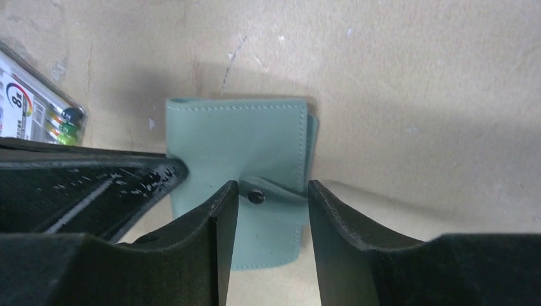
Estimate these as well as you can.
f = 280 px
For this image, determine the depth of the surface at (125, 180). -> The camera is 132 mm from the surface at (125, 180).
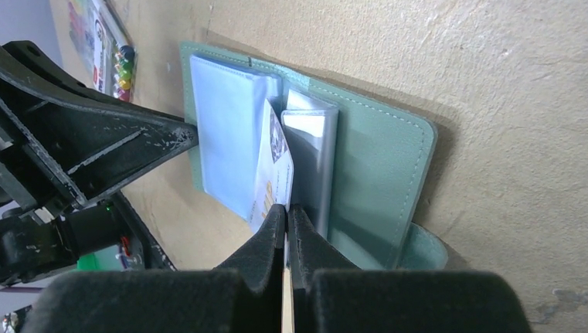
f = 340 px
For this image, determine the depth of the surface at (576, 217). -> The camera is 89 mm from the surface at (576, 217).
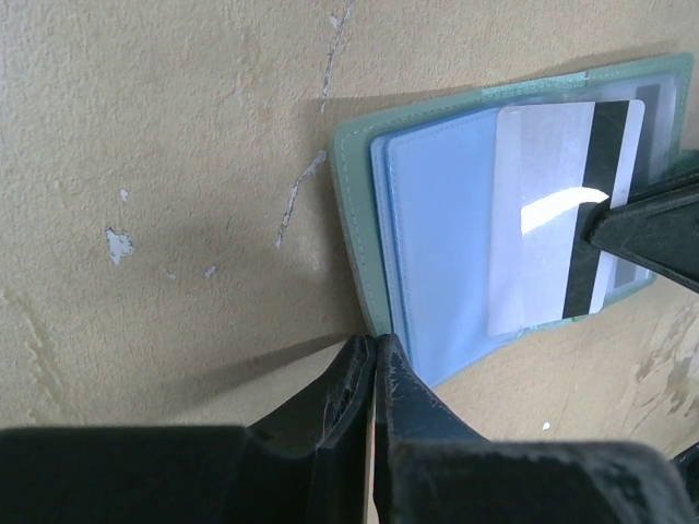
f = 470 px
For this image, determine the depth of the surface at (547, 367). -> The camera is 214 mm from the surface at (547, 367).
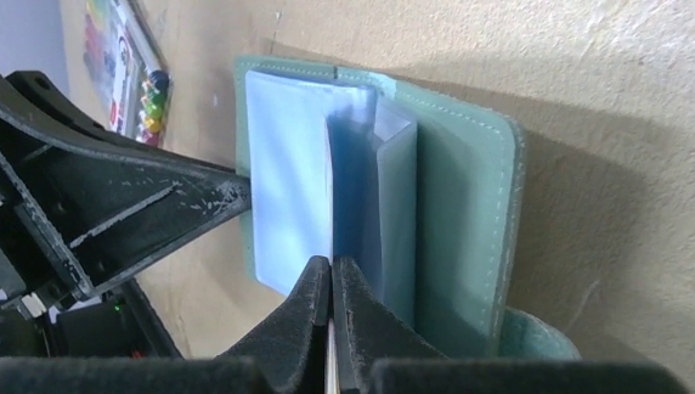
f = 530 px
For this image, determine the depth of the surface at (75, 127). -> The camera is 223 mm from the surface at (75, 127).
